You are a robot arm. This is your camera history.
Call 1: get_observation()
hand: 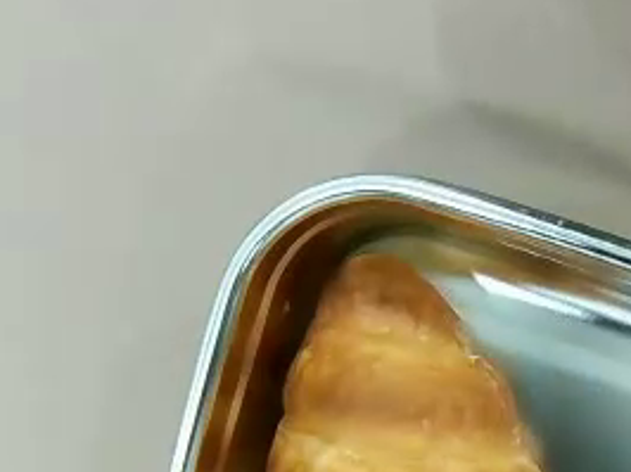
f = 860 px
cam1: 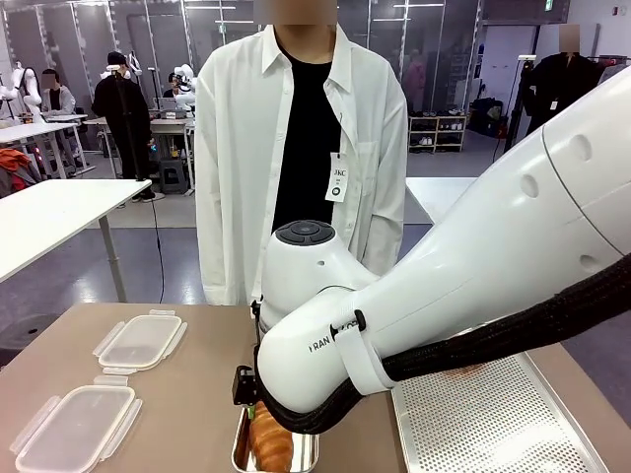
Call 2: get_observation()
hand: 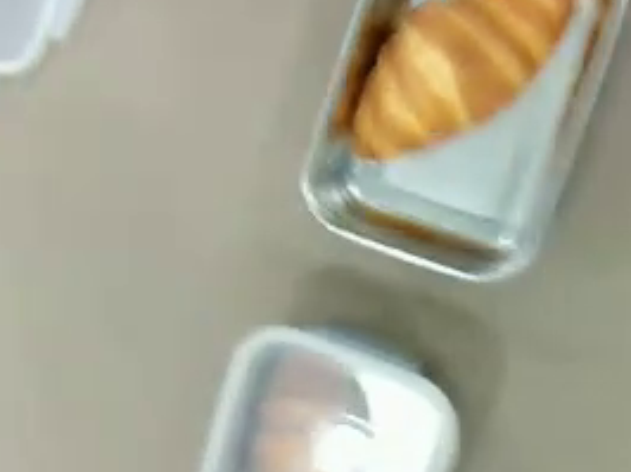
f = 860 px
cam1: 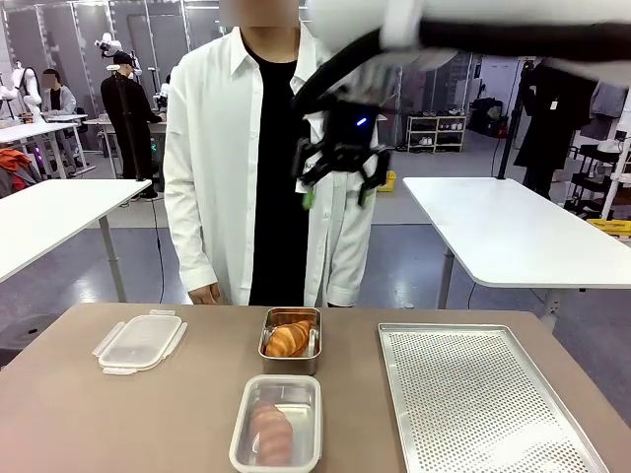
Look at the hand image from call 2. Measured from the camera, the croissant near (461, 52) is 17.2 in away.
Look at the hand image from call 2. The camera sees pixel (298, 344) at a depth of 19.1 in.
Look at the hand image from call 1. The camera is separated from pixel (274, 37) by 8.2 in.
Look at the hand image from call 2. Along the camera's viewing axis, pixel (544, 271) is 19.0 in out.
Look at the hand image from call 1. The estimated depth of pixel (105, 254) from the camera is 8.7 in.
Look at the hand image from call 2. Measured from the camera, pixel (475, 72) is 17.3 in away.
